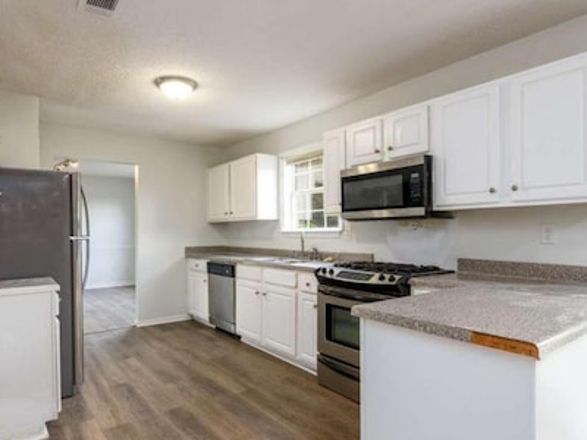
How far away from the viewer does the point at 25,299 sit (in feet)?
7.49

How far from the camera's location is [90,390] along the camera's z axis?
2.93m

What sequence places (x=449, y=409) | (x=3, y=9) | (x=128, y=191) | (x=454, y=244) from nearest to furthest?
(x=449, y=409) → (x=3, y=9) → (x=454, y=244) → (x=128, y=191)

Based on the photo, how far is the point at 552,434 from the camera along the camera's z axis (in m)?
1.21

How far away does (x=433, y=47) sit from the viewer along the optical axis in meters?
2.80

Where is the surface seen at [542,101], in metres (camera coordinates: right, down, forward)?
(1.38, -0.66, 2.28)

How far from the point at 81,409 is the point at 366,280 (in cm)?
221

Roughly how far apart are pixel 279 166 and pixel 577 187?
125 inches

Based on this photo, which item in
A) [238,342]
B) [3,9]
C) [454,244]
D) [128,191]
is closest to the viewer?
[3,9]

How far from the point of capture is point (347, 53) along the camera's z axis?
2.85 m

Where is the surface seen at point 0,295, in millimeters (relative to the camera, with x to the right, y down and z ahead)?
(-1732, 447, 2190)

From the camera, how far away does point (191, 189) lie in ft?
18.1

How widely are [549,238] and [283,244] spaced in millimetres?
2815

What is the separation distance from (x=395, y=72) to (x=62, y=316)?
3.20 m

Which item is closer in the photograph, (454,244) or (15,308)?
(15,308)

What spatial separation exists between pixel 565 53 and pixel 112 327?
5224 mm

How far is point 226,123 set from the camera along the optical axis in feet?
15.0

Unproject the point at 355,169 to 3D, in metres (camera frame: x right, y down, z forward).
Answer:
(0.50, -0.41, 3.26)

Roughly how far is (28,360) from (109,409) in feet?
2.23

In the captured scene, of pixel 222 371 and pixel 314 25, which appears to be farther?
pixel 222 371

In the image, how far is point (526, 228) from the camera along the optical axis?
2.62 meters

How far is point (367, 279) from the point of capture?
110 inches

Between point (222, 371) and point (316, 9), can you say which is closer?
point (316, 9)
